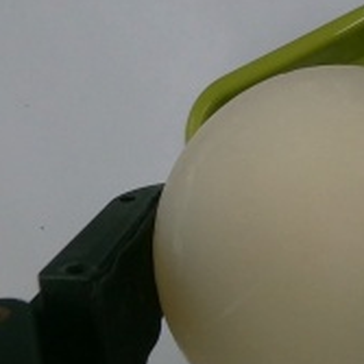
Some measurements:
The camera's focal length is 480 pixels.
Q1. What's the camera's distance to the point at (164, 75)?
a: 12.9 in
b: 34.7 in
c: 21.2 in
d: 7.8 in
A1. d

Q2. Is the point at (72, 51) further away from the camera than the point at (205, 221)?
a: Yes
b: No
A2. a

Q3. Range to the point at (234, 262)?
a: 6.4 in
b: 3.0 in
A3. b

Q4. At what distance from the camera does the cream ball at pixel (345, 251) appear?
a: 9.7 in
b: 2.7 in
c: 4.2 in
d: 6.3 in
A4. b

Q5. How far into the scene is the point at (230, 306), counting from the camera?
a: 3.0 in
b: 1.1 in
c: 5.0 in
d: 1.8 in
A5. a

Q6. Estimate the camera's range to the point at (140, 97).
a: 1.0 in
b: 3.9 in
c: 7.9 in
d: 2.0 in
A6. c

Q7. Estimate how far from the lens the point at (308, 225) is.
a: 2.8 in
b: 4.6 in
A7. a

